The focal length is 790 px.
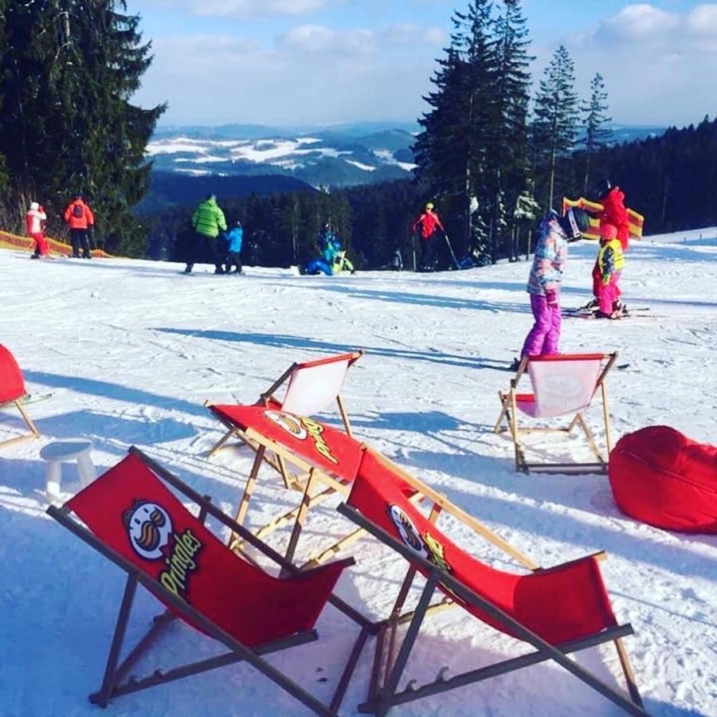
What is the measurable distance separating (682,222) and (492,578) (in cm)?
6367

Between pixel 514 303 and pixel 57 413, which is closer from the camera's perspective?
pixel 57 413

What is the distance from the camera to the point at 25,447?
5539mm

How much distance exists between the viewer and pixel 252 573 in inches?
129

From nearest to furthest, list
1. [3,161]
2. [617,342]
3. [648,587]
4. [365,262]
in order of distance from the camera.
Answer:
[648,587], [617,342], [3,161], [365,262]

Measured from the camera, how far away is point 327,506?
15.3 ft

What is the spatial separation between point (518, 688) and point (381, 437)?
9.73 ft

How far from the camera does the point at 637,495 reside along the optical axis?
4.43 m

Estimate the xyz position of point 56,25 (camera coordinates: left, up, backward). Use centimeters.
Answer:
(958, 1054, -2514)

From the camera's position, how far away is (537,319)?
725 cm

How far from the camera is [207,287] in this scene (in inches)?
534

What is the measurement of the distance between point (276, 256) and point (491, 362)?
62.0 metres

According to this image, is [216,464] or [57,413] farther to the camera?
[57,413]

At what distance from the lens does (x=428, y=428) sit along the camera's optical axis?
6156 mm

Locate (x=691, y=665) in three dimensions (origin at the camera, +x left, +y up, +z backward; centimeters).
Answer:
(-136, -126, -324)

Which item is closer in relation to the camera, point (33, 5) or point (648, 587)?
point (648, 587)

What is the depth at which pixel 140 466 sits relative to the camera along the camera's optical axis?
339 centimetres

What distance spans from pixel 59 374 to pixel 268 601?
5353mm

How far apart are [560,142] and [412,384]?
37.7 meters

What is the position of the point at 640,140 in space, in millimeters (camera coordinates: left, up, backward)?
(-25700, 19884, -72375)

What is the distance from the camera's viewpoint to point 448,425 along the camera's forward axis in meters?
6.23

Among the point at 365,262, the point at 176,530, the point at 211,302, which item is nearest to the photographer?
the point at 176,530

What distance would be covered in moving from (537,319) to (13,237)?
61.4 ft
